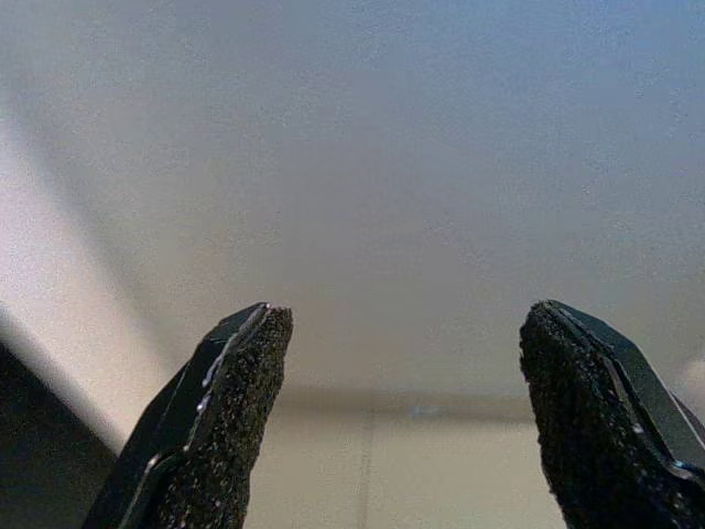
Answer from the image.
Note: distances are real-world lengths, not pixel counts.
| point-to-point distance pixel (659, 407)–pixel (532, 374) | 0.034 metres |
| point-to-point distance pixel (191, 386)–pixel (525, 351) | 0.074 metres |
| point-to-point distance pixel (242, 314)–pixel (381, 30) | 0.437 metres |
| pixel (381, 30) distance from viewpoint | 0.454 metres |
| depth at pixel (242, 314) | 0.099 metres |
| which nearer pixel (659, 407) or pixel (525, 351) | Pixel (659, 407) |
